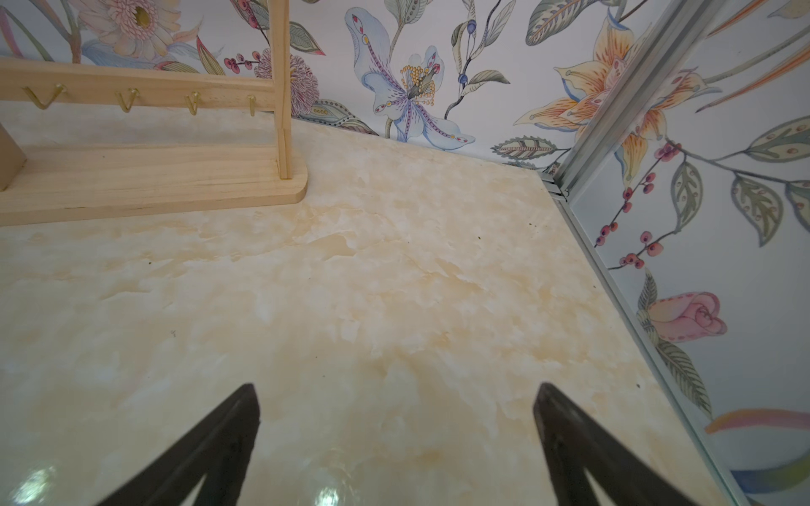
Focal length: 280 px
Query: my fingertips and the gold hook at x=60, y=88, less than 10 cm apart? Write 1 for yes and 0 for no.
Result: 0
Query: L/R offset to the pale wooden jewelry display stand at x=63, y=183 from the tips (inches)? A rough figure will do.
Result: left by 11
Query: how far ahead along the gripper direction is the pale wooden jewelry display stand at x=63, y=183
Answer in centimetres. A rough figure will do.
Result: 16
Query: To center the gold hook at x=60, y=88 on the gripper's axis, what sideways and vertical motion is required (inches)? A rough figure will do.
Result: left by 9; up by 4
